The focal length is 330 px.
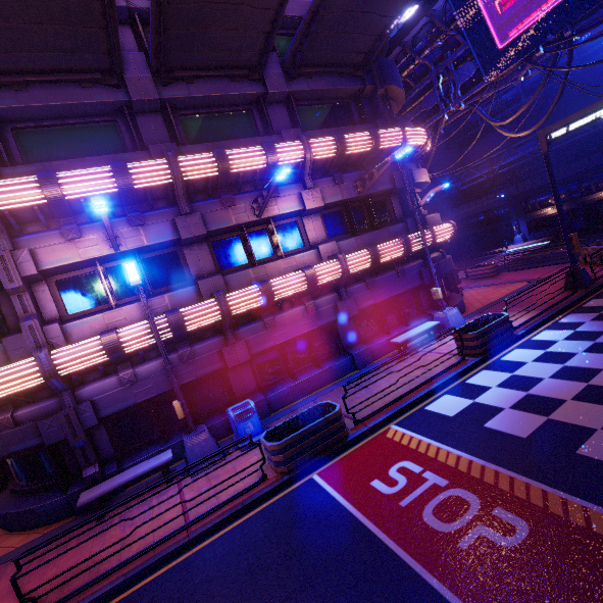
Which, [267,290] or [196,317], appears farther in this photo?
[267,290]

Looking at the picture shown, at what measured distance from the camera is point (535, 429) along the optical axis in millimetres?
7071

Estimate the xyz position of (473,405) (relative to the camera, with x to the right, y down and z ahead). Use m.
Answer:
(4.58, 2.79, 8.72)

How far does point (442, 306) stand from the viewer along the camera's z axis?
1478 cm

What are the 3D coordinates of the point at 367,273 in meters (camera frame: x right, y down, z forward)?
(2.91, -1.20, 14.50)

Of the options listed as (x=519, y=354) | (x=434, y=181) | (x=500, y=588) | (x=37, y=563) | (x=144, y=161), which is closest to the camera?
(x=500, y=588)

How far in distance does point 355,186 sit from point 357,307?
5328mm

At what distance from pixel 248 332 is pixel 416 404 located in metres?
6.12

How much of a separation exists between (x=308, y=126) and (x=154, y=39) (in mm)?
6558

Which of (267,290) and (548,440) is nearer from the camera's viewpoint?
(548,440)

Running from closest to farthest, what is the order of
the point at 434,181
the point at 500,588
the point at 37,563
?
1. the point at 500,588
2. the point at 37,563
3. the point at 434,181

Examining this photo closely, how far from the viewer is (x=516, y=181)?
37842mm

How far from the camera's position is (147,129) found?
11316 millimetres

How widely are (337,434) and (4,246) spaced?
10.4 m

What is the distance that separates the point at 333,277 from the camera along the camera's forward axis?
12.8 meters

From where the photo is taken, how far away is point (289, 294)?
12.0 m

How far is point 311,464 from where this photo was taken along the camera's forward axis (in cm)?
809

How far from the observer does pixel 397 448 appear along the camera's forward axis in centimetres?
792

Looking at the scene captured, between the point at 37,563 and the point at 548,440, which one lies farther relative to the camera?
the point at 37,563

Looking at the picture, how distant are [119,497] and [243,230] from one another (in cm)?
958

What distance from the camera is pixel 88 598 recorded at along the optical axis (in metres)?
6.02

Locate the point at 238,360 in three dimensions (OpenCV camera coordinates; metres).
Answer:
(-2.26, 2.12, 11.52)

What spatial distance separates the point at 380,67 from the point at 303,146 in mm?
6742
